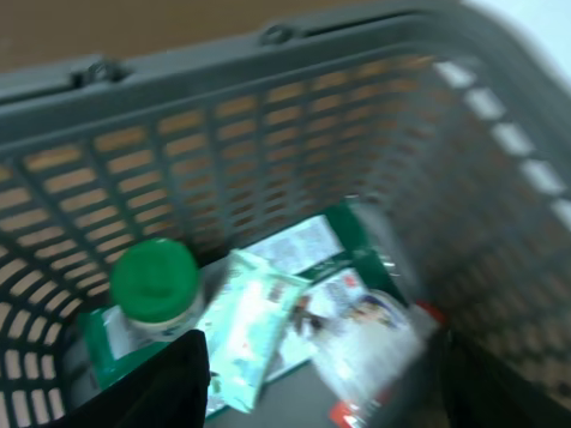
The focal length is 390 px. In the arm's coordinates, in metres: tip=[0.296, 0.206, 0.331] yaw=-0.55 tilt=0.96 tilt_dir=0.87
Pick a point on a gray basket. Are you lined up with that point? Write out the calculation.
Gray basket: at (196, 144)
Where the gripper would land if it went straight down: (255, 398)
Error right in the image ≈ -0.063 m
Error up in the image ≈ 0.154 m
Image right, in the arm's axes = (cos(yaw), sin(yaw)) = (cos(-0.55), sin(-0.55)) = (0.853, -0.523)
Image up, in the arm's axes = (-sin(yaw), cos(yaw)) = (0.523, 0.853)
Move = error right · image right + error up · image up = -0.063 · (0.853, -0.523) + 0.154 · (0.523, 0.853) = (0.027, 0.164) m
Goal = tip + move = (0.296, 0.206) + (0.027, 0.164) = (0.323, 0.370) m
Length of the move = √(0.027² + 0.164²) = 0.166 m
Lined up (within 0.02 m)? 0.166 ≥ 0.02, so no
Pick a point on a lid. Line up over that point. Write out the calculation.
Lid: at (154, 279)
Where the gripper would land if it went straight down: (255, 398)
Error right in the image ≈ -0.093 m
Error up in the image ≈ 0.084 m
Image right, in the arm's axes = (cos(yaw), sin(yaw)) = (cos(-0.55), sin(-0.55)) = (0.853, -0.523)
Image up, in the arm's axes = (-sin(yaw), cos(yaw)) = (0.523, 0.853)
Move = error right · image right + error up · image up = -0.093 · (0.853, -0.523) + 0.084 · (0.523, 0.853) = (-0.035, 0.120) m
Goal = tip + move = (0.296, 0.206) + (-0.035, 0.120) = (0.261, 0.326) m
Length of the move = √((-0.035)² + 0.120²) = 0.125 m
Already lined up (within 0.02 m)? 0.125 ≥ 0.02, so no
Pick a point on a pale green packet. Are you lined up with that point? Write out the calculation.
Pale green packet: at (274, 289)
Where the gripper would land if it went straight down: (255, 398)
Error right in the image ≈ 0.011 m
Error up in the image ≈ 0.099 m
Image right, in the arm's axes = (cos(yaw), sin(yaw)) = (cos(-0.55), sin(-0.55)) = (0.853, -0.523)
Image up, in the arm's axes = (-sin(yaw), cos(yaw)) = (0.523, 0.853)
Move = error right · image right + error up · image up = 0.011 · (0.853, -0.523) + 0.099 · (0.523, 0.853) = (0.061, 0.079) m
Goal = tip + move = (0.296, 0.206) + (0.061, 0.079) = (0.357, 0.285) m
Length of the move = √(0.061² + 0.079²) = 0.100 m
Lined up (within 0.02 m)? 0.100 ≥ 0.02, so no
